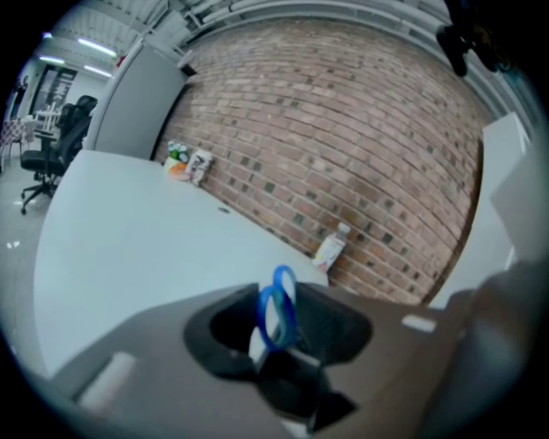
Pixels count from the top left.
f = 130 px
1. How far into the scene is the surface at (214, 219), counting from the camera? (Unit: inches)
~15.7in
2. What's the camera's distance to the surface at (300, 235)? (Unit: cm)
~52.4cm
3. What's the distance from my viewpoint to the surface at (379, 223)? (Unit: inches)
~16.7in
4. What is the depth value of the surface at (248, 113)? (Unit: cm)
~54.6cm
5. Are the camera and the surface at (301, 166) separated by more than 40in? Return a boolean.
false
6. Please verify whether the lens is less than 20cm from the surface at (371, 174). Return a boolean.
false
